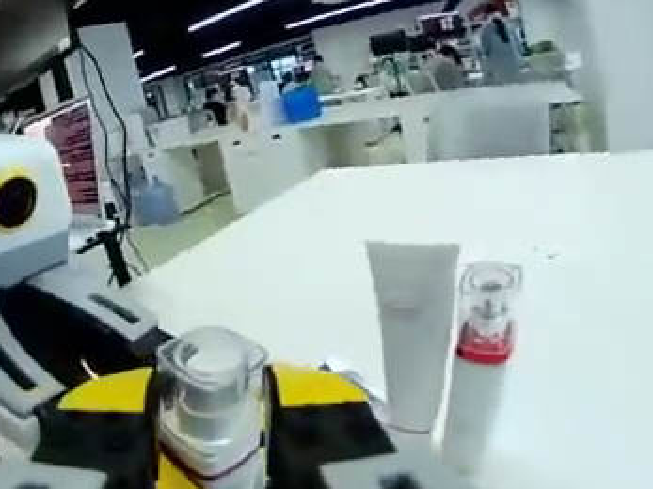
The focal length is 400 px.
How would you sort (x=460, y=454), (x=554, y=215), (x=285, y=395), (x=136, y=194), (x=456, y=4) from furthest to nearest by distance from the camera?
(x=456, y=4)
(x=136, y=194)
(x=554, y=215)
(x=460, y=454)
(x=285, y=395)

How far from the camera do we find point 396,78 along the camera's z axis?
451.8 centimetres

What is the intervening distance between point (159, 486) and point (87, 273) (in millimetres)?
114

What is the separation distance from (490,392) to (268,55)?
18.381ft

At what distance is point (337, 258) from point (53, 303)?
554 mm

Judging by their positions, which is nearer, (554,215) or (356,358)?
(356,358)

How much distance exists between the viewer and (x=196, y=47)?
4.924m

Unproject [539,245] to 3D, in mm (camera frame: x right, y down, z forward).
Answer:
(347, 13, 572)

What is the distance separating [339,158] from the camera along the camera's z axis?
3364 mm

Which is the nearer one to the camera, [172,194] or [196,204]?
[172,194]

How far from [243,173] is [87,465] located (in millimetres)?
3230

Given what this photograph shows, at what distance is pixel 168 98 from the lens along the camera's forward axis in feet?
15.548

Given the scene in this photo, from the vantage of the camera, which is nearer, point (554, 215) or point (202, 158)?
point (554, 215)

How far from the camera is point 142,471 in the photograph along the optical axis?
0.199ft

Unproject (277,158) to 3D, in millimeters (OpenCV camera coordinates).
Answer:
(-365, -650, 2950)

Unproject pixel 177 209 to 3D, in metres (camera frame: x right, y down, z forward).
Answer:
(-1.457, -0.334, 3.690)

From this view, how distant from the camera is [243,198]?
10.630 ft

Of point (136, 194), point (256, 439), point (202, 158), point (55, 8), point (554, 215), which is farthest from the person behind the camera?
point (202, 158)

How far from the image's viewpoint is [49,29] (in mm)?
389

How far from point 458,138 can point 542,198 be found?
0.572 m

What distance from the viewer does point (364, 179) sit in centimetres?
112.1

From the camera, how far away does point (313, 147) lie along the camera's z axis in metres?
3.005

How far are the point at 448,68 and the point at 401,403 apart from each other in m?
4.124
